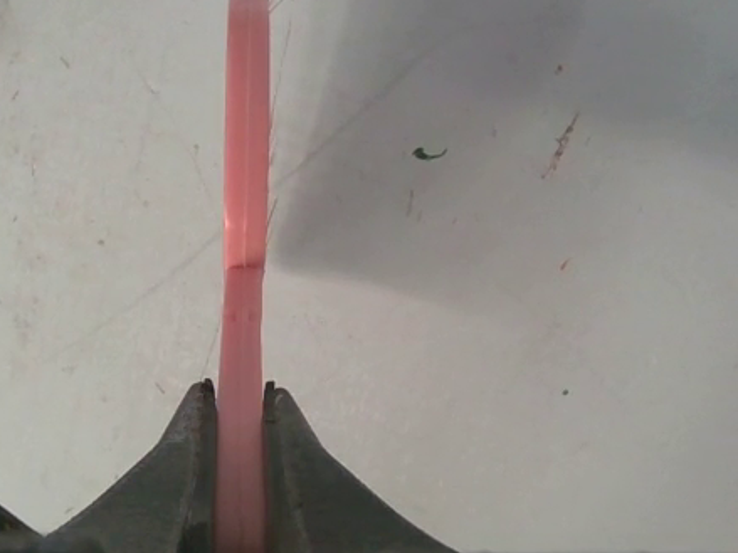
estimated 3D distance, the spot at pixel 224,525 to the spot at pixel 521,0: 220 mm
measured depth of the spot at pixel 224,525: 100 mm
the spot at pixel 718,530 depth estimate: 250 mm
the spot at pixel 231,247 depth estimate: 158 mm
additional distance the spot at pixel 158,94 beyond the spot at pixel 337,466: 219 mm
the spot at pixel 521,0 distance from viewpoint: 263 mm
